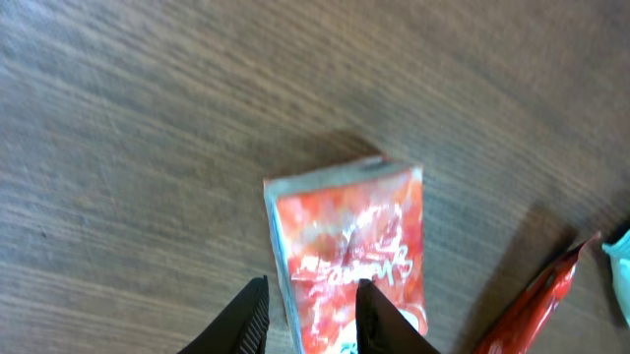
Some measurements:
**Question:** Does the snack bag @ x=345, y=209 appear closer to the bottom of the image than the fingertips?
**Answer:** No.

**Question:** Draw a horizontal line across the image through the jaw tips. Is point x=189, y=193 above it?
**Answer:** Yes.

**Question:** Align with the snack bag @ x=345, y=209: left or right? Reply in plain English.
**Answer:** From the hand's current position, the snack bag @ x=345, y=209 is to the right.

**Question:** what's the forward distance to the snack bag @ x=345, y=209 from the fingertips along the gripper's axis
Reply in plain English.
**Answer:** Along where the gripper points, the separation between its tips and the snack bag @ x=345, y=209 is 1.6 centimeters.

